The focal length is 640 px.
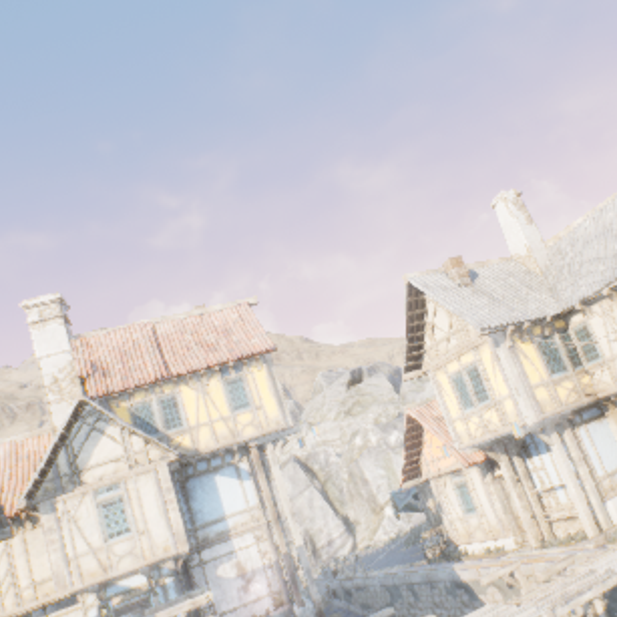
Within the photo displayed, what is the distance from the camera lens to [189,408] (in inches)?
947

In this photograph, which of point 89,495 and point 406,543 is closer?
point 89,495

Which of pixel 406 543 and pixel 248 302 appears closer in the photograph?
pixel 248 302

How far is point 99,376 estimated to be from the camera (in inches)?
947

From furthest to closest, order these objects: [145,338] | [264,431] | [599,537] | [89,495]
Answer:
[145,338]
[264,431]
[89,495]
[599,537]

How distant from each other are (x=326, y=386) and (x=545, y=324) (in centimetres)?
5172

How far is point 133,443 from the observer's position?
2301 cm

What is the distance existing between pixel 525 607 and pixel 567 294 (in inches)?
407

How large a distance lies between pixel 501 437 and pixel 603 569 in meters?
7.53

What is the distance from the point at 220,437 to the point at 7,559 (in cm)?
770

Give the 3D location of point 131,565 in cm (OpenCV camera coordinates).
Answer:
(-559, 836, 2155)

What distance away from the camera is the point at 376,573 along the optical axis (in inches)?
1140

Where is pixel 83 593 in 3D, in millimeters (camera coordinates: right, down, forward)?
(-7003, 9100, 21311)

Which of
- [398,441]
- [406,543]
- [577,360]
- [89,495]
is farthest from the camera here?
[398,441]

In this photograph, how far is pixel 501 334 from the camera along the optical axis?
1955cm

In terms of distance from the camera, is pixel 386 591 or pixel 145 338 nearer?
pixel 145 338

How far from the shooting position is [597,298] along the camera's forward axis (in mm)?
19361

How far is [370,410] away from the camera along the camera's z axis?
62.6 metres

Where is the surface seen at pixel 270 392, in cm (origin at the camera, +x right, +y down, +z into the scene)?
(-133, 327, 2484)

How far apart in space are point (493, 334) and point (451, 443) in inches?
249

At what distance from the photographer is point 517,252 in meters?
23.5

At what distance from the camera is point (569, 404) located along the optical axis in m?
19.4

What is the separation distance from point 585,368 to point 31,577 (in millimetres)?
19424
